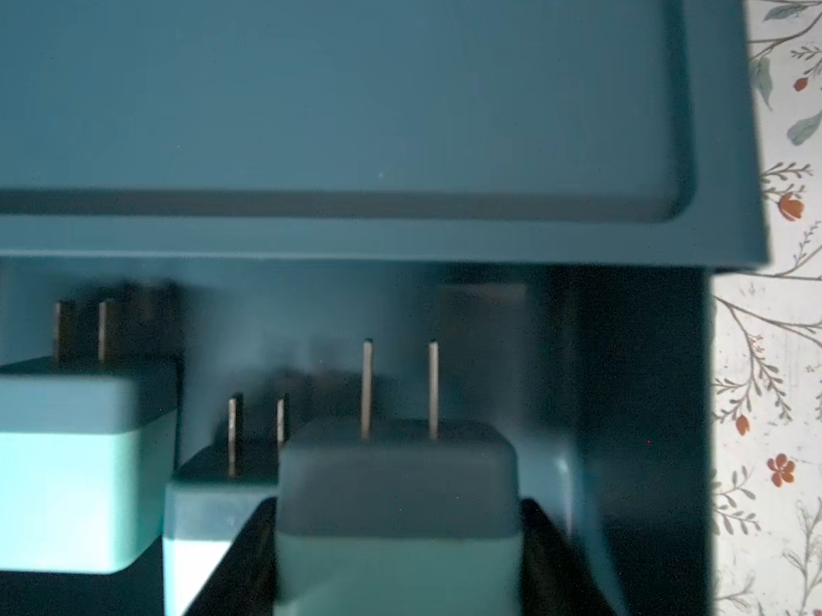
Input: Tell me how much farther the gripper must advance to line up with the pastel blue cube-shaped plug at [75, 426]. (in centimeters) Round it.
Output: 2 centimeters
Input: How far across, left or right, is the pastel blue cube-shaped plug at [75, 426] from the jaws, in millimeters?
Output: Left: 81 millimeters
